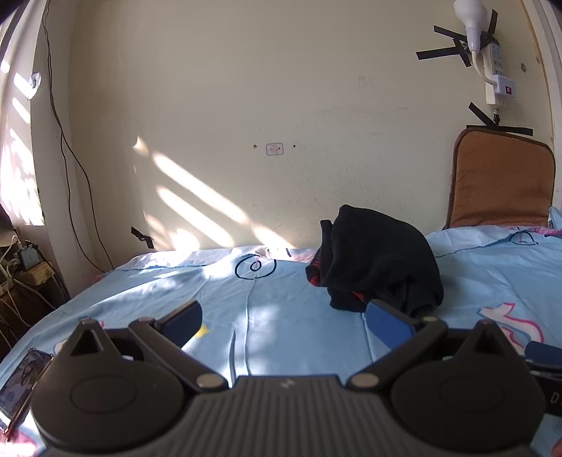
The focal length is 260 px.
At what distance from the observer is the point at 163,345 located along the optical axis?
0.076m

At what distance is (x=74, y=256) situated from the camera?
553 mm

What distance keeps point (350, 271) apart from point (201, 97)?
1.485 ft

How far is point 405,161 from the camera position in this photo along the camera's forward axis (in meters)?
0.469

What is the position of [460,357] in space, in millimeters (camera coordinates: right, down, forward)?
(52, 34, 61)

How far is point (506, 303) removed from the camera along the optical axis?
10.11 inches

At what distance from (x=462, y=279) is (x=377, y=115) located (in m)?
0.335

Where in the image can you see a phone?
(21, 380)

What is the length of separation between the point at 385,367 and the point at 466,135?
552 mm

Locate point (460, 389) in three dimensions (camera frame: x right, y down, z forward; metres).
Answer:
(0.044, 0.037, 0.048)

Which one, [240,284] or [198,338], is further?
[240,284]

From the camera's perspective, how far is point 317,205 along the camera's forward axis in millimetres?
524

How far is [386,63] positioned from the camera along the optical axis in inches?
15.84

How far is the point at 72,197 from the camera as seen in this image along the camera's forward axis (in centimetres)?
54.7

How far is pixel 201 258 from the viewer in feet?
1.778

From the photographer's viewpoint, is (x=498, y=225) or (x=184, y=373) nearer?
(x=184, y=373)

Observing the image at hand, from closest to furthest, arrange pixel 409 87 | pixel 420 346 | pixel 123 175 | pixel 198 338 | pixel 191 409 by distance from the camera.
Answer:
pixel 191 409
pixel 420 346
pixel 198 338
pixel 409 87
pixel 123 175

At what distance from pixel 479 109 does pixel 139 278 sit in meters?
0.809
